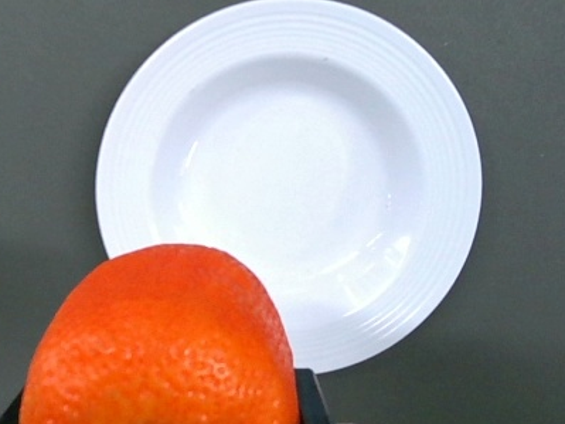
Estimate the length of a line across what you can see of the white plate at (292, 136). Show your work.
Actual size ≈ 21.5 cm
Edge pixels: (136, 72), (461, 265)
Size in the image = √((461 − 136)² + (265 − 72)²) = 378 px
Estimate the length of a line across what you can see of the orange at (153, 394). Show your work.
Actual size ≈ 6.1 cm
Edge pixels: (24, 394), (295, 394)
Size in the image = 295 − 24 = 271 px
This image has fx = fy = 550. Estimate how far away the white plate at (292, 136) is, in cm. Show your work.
Distance = focal length × actual size / size in the image = 550 × 21.5 / 378 = 31.3 cm
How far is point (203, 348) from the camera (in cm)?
11.6
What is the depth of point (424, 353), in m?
0.36
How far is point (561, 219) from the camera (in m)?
0.34
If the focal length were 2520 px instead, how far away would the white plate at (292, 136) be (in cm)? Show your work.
Distance = focal length × actual size / size in the image = 2520 × 21.5 / 378 = 143.3 cm
